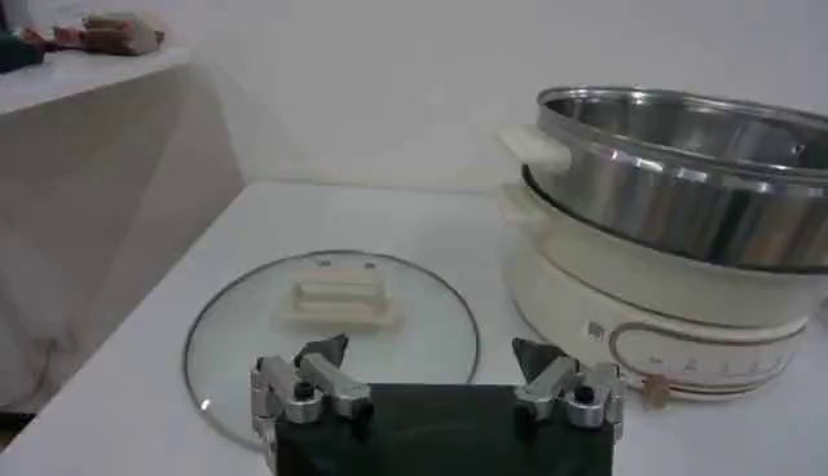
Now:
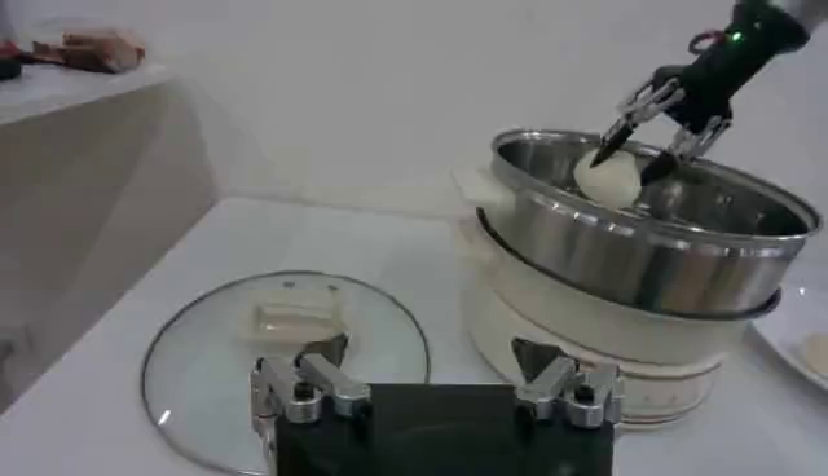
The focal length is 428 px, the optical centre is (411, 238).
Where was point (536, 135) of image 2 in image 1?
[582, 92]
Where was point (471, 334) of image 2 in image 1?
[518, 306]
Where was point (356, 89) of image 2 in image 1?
[380, 60]
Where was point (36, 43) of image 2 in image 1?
[57, 28]
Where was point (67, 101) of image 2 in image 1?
[92, 85]
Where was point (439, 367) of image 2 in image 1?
[487, 341]
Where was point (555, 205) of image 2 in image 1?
[614, 153]
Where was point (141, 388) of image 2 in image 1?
[185, 371]
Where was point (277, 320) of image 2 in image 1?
[317, 299]
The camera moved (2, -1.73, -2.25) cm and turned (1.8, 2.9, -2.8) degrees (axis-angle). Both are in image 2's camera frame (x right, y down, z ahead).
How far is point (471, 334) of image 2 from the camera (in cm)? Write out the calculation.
Match in image 1: (518, 306)
Lens distortion: small
Without the rotation = (518, 306) rotated by (-1.8, -2.9, 2.8) degrees = (492, 324)
Shift in x = 492 - 471 = 21 px
Pixels from centre = 492 - 411 = 81 px
Depth = (focal length · move right - pixels from centre · move ahead) / shift = (428 · 2 - 81 · (-2.25)) / 21 = (856 - (-182.25)) / 21 = 1038.25 / 21 = 49.4 cm
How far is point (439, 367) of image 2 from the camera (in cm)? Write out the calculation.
Match in image 1: (487, 341)
Lens distortion: small
Without the rotation = (487, 341) rotated by (-1.8, -2.9, 2.8) degrees = (460, 358)
Shift in x = 460 - 439 = 21 px
Pixels from centre = 460 - 411 = 49 px
Depth = (focal length · move right - pixels from centre · move ahead) / shift = (428 · 2 - 49 · (-2.25)) / 21 = (856 - (-110.25)) / 21 = 966.25 / 21 = 46.0 cm
